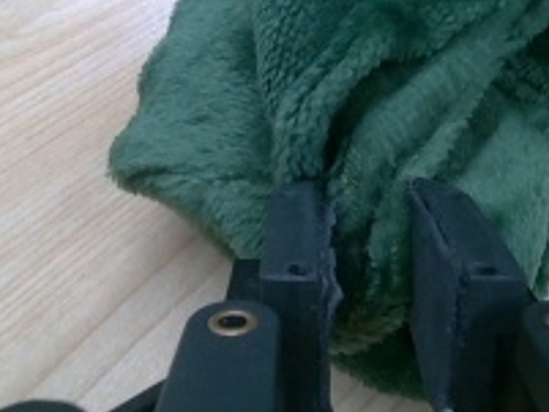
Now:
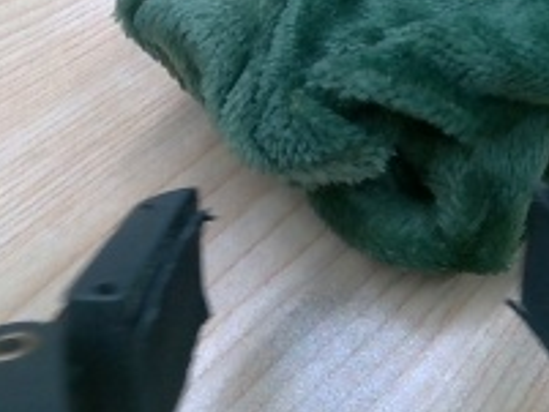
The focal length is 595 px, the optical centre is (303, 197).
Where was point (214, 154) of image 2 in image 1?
[186, 255]
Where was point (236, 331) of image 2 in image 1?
out of view
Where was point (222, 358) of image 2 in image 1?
out of view
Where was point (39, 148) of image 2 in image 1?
[4, 249]
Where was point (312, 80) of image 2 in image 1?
moved
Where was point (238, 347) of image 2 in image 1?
out of view
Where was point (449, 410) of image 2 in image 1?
out of view
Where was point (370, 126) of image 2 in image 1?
moved
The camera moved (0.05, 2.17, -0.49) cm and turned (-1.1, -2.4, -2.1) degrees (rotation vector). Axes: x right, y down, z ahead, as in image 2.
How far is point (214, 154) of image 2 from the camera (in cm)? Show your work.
Same point in image 1: (186, 255)
Lens distortion: small
With the camera's turn undone = (186, 255) rotated by (1.1, 2.4, 2.1) degrees = (210, 239)
Shift in y = 239 − 154 = 85 px
Pixels from centre = 239 − 197 = 42 px
Depth = (focal length × move down − pixels from centre × move ahead) / shift = (595 × 2.17 − 42 × (-0.49)) / 85 = (1291.15 − (-20.58)) / 85 = 1311.73 / 85 = 15.4 cm
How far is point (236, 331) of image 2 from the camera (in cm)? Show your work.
Same point in image 1: out of view, so can't triangulate
Depth ≈ 13.6 cm
